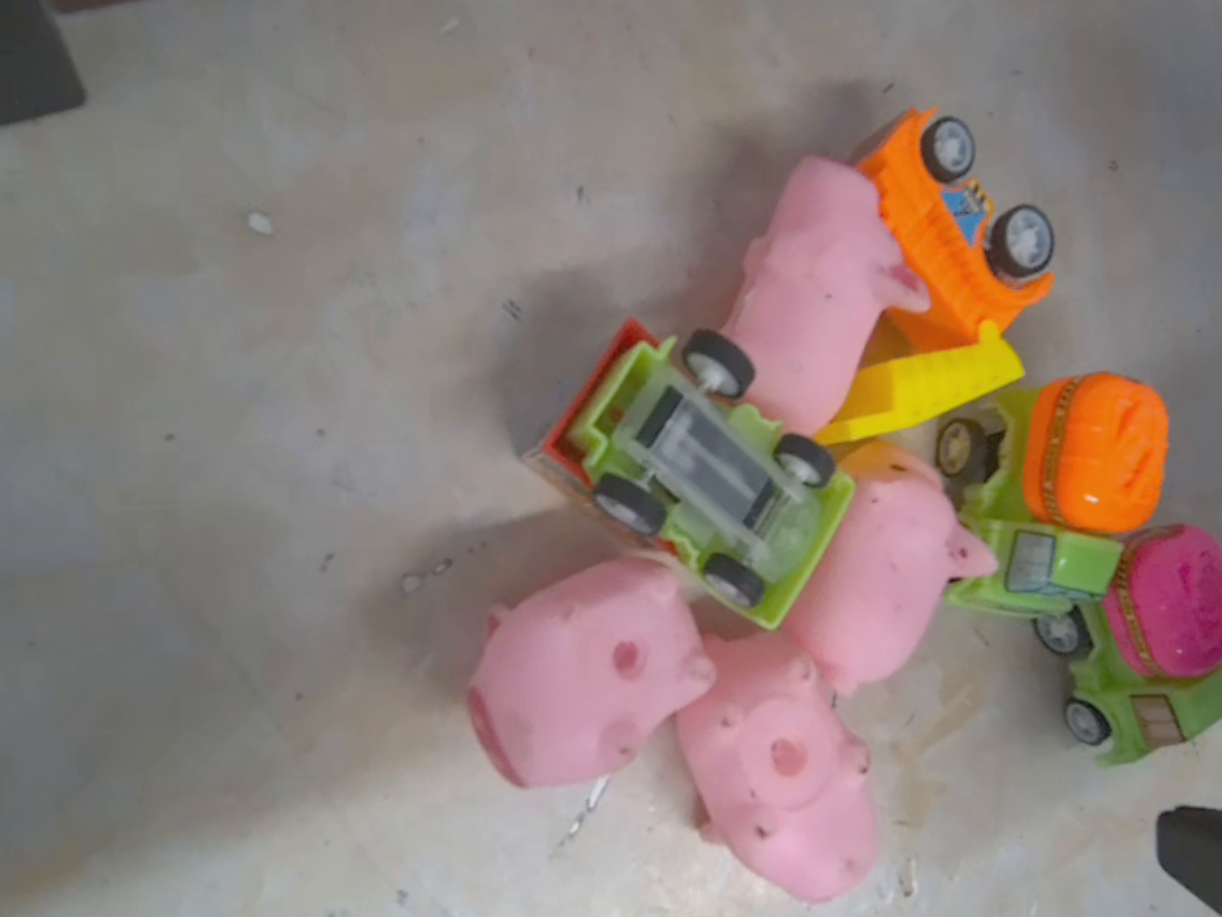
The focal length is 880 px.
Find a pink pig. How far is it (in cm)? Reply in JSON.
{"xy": [774, 758], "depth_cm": 15.9}
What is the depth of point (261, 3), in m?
0.150
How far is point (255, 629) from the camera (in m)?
0.148
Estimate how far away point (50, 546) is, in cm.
13.8
